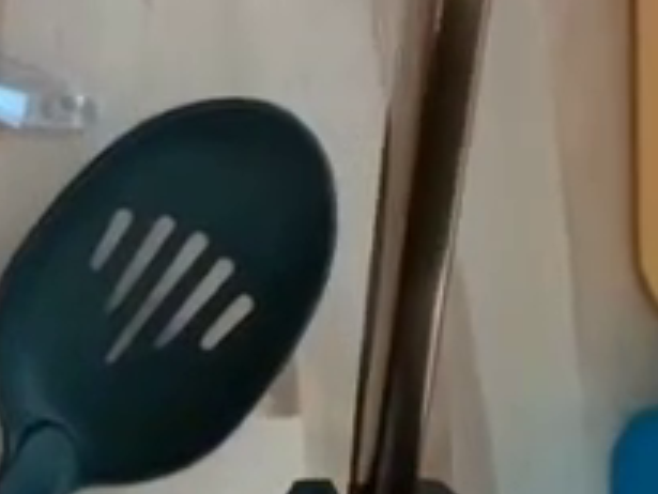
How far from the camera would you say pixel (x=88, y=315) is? 0.261 meters
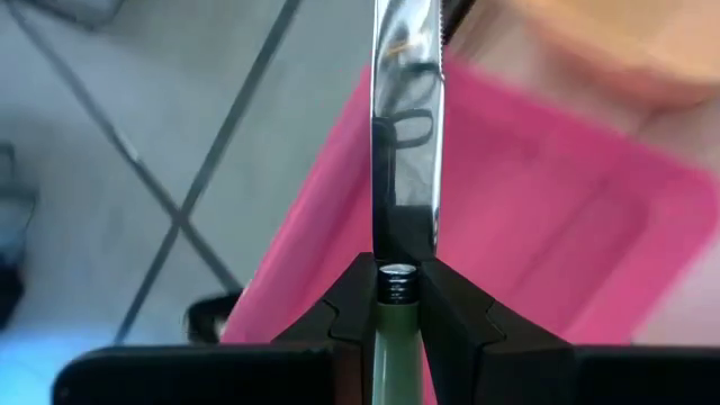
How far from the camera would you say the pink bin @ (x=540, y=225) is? 0.229 meters
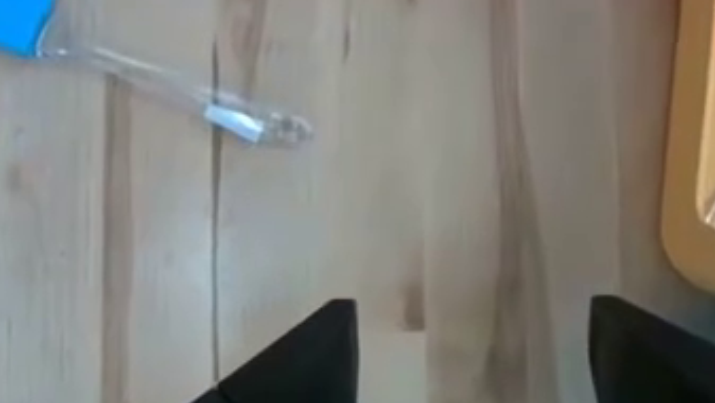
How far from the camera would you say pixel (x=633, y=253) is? 0.297 meters
